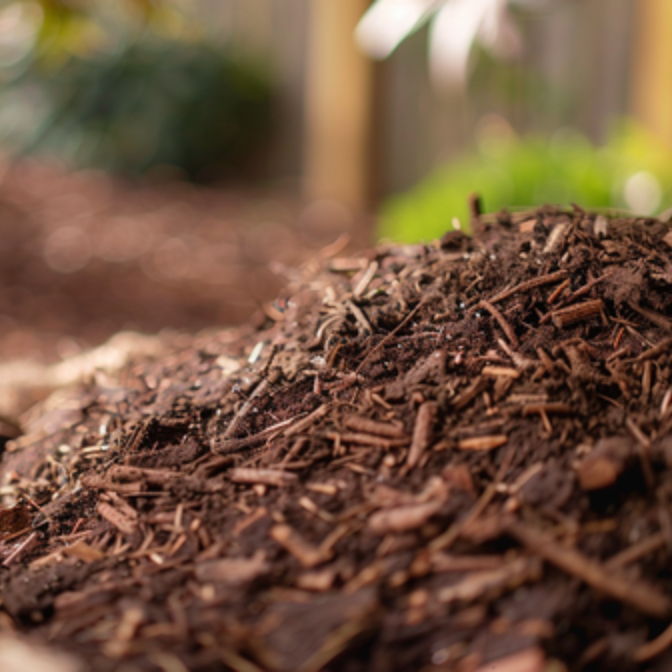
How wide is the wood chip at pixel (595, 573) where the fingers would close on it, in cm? 0.7 centimetres
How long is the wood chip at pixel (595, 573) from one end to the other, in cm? 6.1 centimetres
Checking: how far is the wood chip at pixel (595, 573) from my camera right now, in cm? 33.6 centimetres
